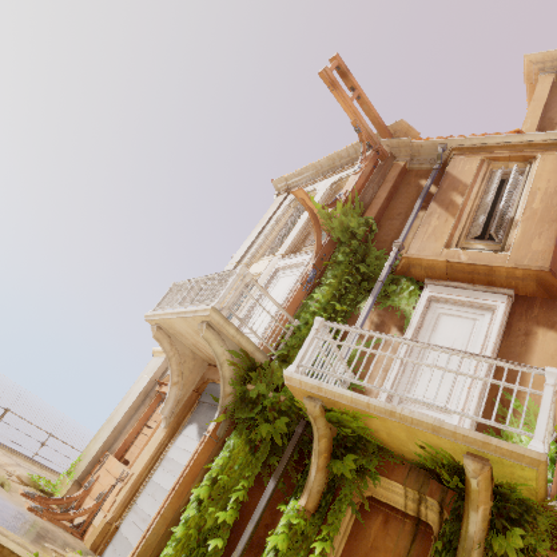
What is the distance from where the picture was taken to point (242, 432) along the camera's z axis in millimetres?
8133

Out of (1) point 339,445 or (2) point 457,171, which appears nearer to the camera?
(1) point 339,445

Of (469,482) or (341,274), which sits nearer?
(469,482)

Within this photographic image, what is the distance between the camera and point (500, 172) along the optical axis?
33.1 feet

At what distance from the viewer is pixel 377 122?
12.6 metres

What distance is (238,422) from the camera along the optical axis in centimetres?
829

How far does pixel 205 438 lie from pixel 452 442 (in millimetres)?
4877

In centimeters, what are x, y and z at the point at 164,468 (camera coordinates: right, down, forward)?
(-252, 422, 958)

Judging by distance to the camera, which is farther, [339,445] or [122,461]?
[122,461]

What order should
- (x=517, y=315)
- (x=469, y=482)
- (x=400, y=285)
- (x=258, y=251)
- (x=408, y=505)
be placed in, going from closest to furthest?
(x=469, y=482), (x=408, y=505), (x=517, y=315), (x=400, y=285), (x=258, y=251)

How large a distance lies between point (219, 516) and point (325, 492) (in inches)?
73.1

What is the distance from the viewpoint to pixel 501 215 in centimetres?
923

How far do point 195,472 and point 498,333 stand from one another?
6.12 metres

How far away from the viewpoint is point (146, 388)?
1253cm

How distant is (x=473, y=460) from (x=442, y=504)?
5.01 ft

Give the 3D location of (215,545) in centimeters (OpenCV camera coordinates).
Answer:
(-102, 435, 702)

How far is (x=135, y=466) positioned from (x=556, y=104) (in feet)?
46.8

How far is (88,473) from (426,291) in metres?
9.82

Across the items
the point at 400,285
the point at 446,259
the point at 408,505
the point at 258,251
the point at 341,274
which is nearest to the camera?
the point at 408,505

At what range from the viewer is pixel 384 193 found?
457 inches

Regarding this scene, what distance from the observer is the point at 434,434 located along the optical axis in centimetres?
529

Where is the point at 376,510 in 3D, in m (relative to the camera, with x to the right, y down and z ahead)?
(1.53, 3.64, 6.73)

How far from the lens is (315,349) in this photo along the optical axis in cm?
693
